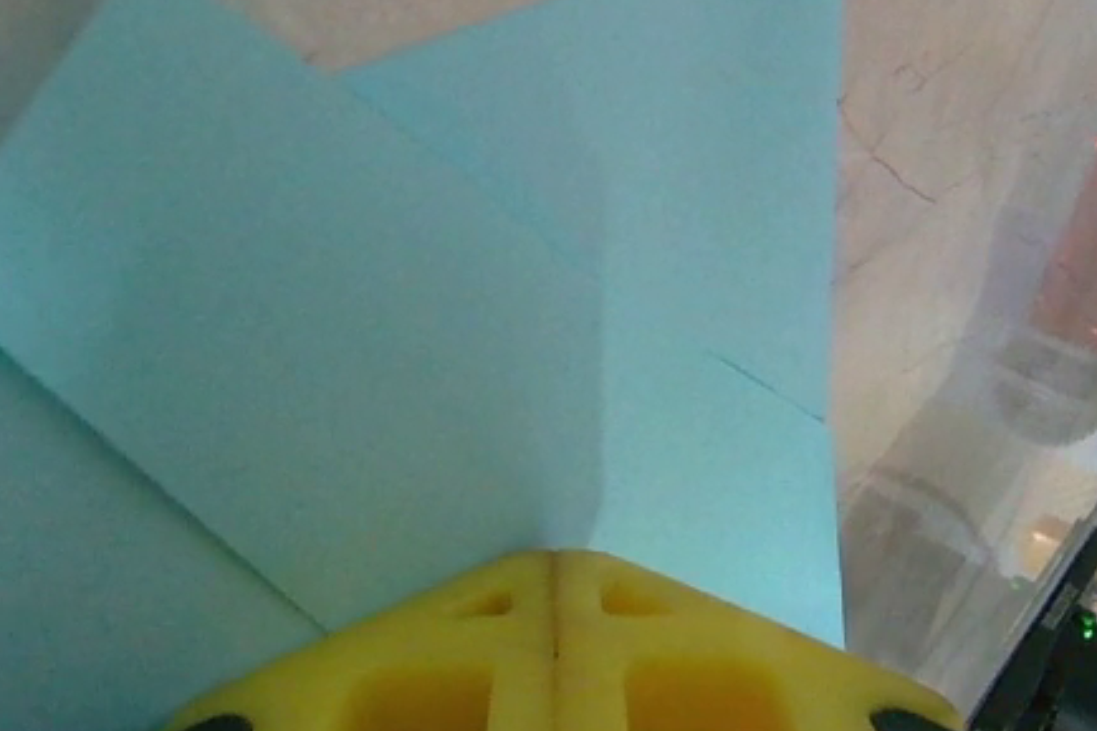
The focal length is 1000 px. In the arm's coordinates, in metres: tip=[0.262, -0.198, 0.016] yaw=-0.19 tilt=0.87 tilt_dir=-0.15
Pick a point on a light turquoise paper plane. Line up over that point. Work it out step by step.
Light turquoise paper plane: at (382, 373)
Where the gripper would land: (527, 590)
Gap right in the image ~ -0.015 m
Gap up in the image ~ 0.032 m
Image right, in the arm's axes = (cos(yaw), sin(yaw)) = (cos(-0.19), sin(-0.19)) = (0.982, -0.189)
Image up, in the arm's axes = (-sin(yaw), cos(yaw)) = (0.189, 0.982)
Move = gap right * image right + gap up * image up = -0.015 * (0.982, -0.189) + 0.032 * (0.189, 0.982) = (-0.009, 0.034) m
Target = tip + move = (0.262, -0.198) + (-0.009, 0.034) = (0.253, -0.164) m
Length of the move = sqrt((-0.009)**2 + 0.034**2) = 0.035 m
Lined up to begin with (within 0.02 m)? 0.035 >= 0.02, so no
